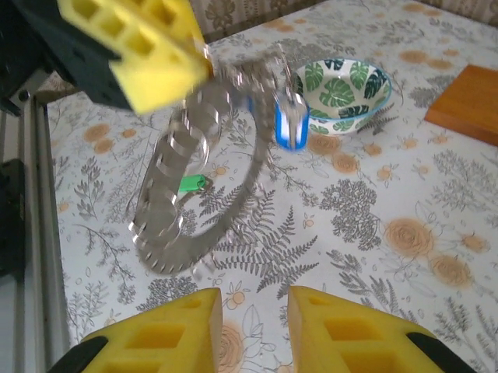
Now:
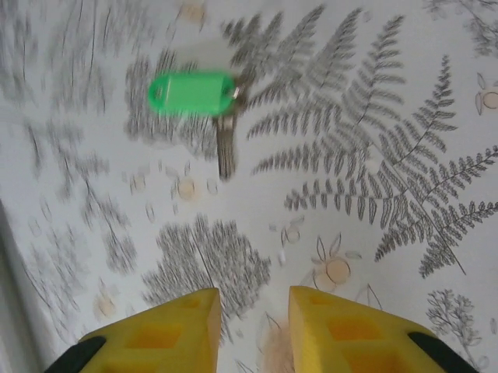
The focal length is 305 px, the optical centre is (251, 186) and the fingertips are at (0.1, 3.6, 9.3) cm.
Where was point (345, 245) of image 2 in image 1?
[243, 285]
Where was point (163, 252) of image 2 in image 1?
[150, 291]
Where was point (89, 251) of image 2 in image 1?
[108, 292]
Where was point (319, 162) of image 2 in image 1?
[234, 248]
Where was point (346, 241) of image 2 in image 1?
[244, 283]
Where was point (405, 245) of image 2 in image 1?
[270, 285]
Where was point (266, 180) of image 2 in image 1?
[209, 256]
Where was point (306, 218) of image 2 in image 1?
[225, 273]
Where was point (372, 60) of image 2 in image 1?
[261, 206]
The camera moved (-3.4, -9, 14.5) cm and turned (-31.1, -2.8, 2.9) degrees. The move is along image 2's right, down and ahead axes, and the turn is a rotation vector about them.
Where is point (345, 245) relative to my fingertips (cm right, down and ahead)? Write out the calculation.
Same point in image 1: (243, 285)
Lens distortion: small
Without the rotation = (243, 285) rotated by (31.1, 2.8, -2.9) degrees = (259, 115)
Parallax in y = 115 - 245 = -130 px
Pixels from centre = 115 - 186 = -71 px
Depth = (focal length · move down - pixels from centre · move ahead) / parallax = (305 · (-9) - (-71) · 14.5) / (-130) = (-2745 - (-1029.5)) / (-130) = -1715.5 / (-130) = 13.2 cm
Right of the camera = (x - centre x) · depth / focal length = (345 - 251) · 13.2 / 305 = 4.1 cm
Down from the camera = (y - centre y) · depth / focal length = (245 - 186) · 13.2 / 305 = 2.6 cm
Offset = (right, down, depth) - fingertips = (4.1, 2.6, 13.2) - (0.1, 3.6, 9.3) = (4.0, -1.0, 3.9) cm
Between the fingers? no
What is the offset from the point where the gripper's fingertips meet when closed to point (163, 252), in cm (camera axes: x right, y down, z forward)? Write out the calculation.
Same point in image 1: (150, 291)
Lens distortion: small
Without the rotation = (150, 291) rotated by (31.1, 2.8, -2.9) degrees = (171, 125)
Parallax in y = 125 - 252 = -127 px
Pixels from centre = 125 - 186 = -61 px
Depth = (focal length · move down - pixels from centre · move ahead) / parallax = (305 · (-9) - (-61) · 14.5) / (-127) = (-2745 - (-884.5)) / (-127) = -1860.5 / (-127) = 14.6 cm
Right of the camera = (x - centre x) · depth / focal length = (163 - 251) · 14.6 / 305 = -4.2 cm
Down from the camera = (y - centre y) · depth / focal length = (252 - 186) · 14.6 / 305 = 3.2 cm
Offset = (right, down, depth) - fingertips = (-4.2, 3.2, 14.6) - (0.1, 3.6, 9.3) = (-4.3, -0.4, 5.3) cm
Between the fingers? no
